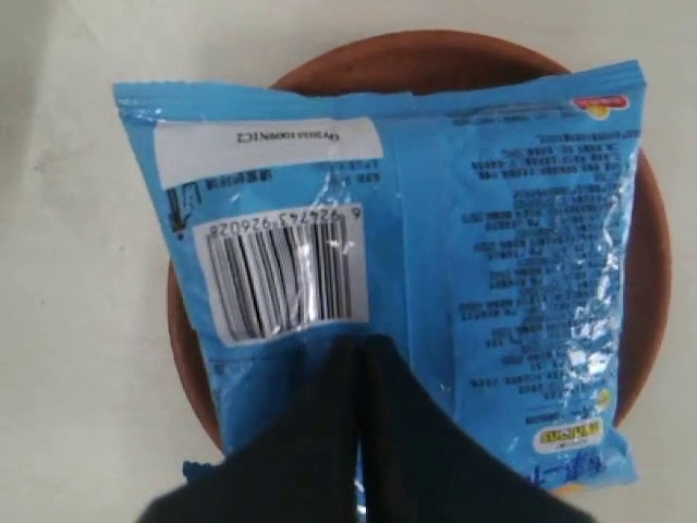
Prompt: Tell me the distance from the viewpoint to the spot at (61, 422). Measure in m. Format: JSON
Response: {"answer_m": 0.168}

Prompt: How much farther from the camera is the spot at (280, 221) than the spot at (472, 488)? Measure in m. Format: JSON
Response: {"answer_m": 0.049}

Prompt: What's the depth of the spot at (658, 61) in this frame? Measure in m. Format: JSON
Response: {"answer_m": 0.170}

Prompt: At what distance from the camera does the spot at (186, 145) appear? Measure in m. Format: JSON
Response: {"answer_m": 0.109}

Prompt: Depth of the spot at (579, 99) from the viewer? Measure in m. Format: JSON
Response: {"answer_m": 0.123}

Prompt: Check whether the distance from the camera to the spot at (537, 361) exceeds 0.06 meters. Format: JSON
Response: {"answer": true}

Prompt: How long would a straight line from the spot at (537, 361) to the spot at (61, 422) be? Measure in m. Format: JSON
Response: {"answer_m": 0.143}

